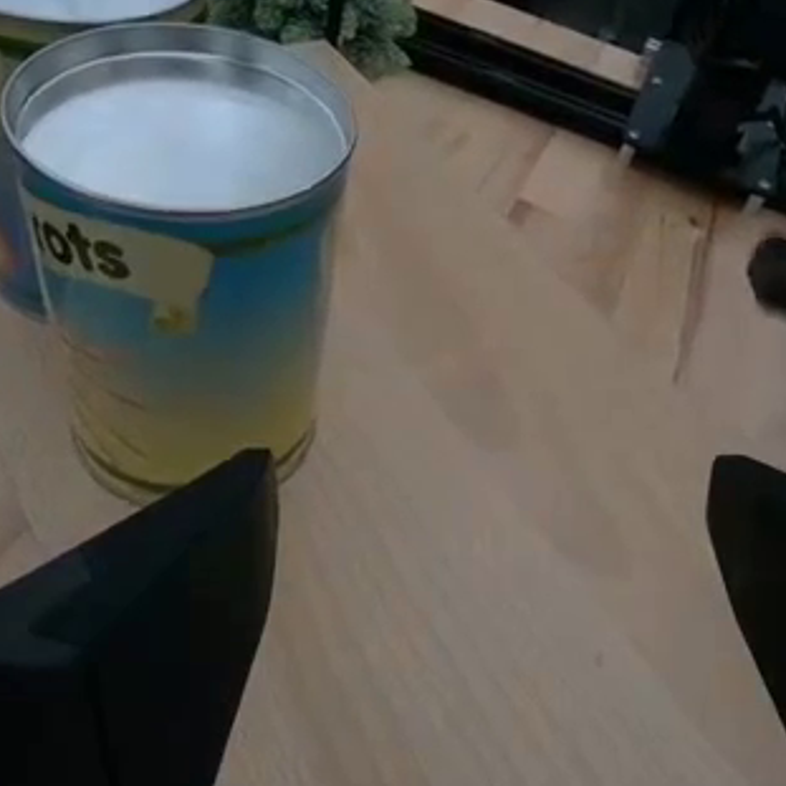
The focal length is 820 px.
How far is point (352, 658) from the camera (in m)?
0.198
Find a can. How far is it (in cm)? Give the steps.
Position in the image: (175, 122)
Edge pixels: (44, 285), (333, 221)
Size in the image = √((333 - 44)² + (285 - 221)²) = 296 px
Physical size ≈ 6.0 cm
Depth = focal length × physical size / size in the image = 820 × 6.0 / 296 = 16.6 cm
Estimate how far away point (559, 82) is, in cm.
69.6
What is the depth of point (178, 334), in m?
0.172
